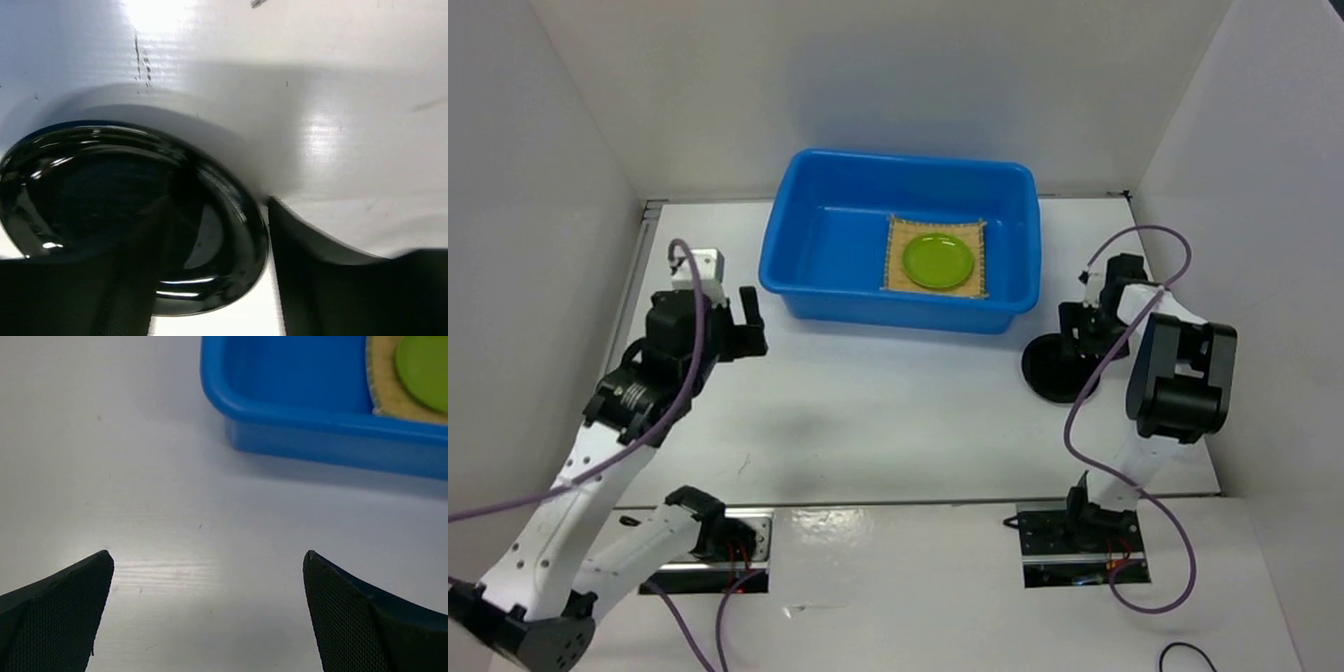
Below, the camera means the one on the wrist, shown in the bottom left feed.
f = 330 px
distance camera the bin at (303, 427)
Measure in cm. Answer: Close to 29.2 cm.
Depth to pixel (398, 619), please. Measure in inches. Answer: The depth is 2.9 in.
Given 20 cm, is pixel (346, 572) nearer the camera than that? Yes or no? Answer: yes
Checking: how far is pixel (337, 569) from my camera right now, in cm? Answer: I'd say 11.8 cm.
